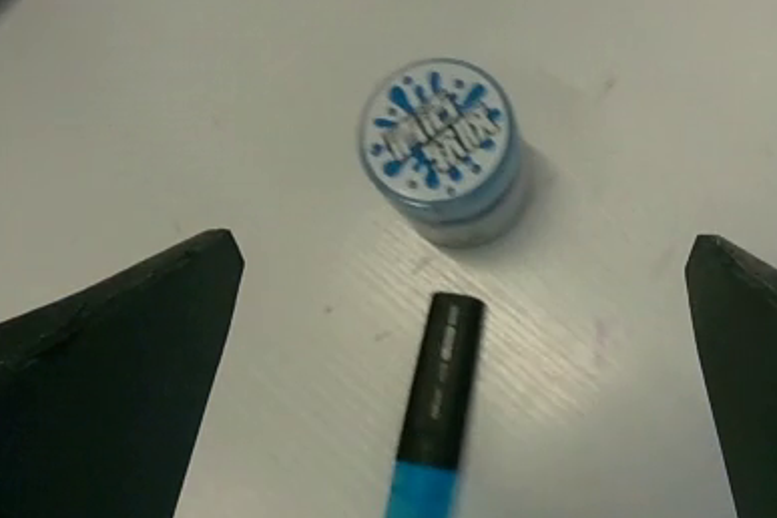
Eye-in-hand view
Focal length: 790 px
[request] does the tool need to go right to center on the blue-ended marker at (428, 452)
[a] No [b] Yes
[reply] a
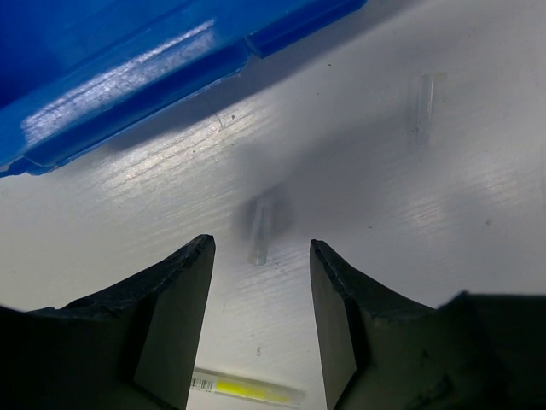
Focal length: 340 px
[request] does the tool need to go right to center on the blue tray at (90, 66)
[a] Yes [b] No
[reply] b
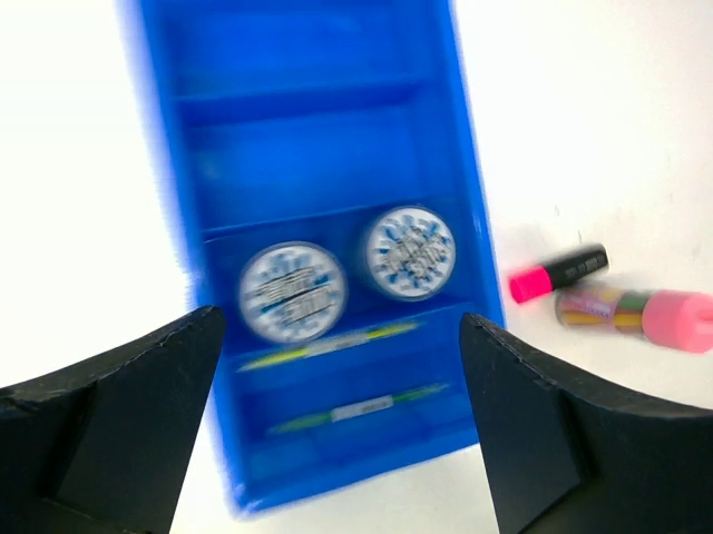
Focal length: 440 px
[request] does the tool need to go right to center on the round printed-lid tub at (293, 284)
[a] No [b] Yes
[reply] a
